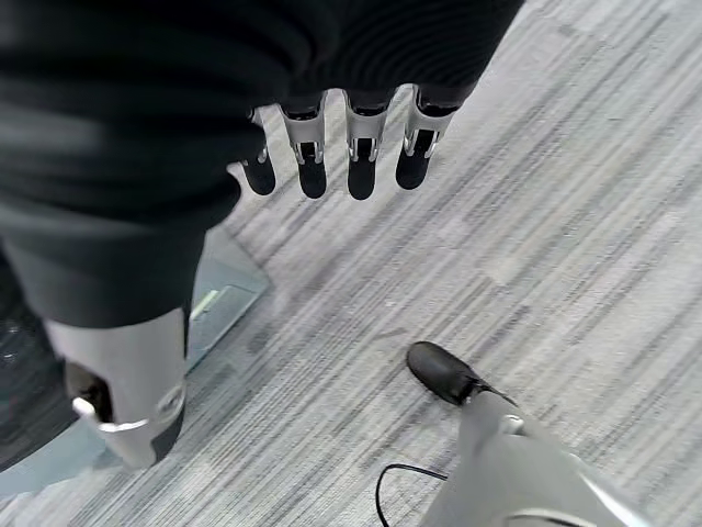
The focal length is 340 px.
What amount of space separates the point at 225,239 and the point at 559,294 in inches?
24.25

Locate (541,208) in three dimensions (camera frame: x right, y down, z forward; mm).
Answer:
(348, -122, 588)

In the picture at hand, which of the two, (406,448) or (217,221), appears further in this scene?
(406,448)

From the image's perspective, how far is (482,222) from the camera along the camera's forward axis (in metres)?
0.604

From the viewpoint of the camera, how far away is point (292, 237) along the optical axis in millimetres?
680

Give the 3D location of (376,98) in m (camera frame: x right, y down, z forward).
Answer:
(0.015, -0.066, 0.126)

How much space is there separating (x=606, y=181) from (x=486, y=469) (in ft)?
1.830

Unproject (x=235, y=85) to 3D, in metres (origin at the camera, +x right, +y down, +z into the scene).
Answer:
(-0.017, -0.034, 0.061)

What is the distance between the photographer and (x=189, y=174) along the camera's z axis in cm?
6.2

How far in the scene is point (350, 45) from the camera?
73mm

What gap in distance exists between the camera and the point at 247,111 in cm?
6.8

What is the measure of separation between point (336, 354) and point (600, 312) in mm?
428

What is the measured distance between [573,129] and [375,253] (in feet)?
1.306

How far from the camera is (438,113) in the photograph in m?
0.118

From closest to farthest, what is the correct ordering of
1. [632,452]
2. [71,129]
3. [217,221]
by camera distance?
1. [71,129]
2. [217,221]
3. [632,452]

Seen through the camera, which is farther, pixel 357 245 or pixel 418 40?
pixel 357 245

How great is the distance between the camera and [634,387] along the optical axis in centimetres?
51.8

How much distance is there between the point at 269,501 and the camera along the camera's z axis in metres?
0.596

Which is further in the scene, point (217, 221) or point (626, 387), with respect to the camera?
point (626, 387)

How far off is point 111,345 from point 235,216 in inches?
27.31

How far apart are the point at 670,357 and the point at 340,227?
0.556 metres

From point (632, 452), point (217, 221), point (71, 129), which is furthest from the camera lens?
point (632, 452)

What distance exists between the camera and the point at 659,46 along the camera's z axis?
23.37 inches
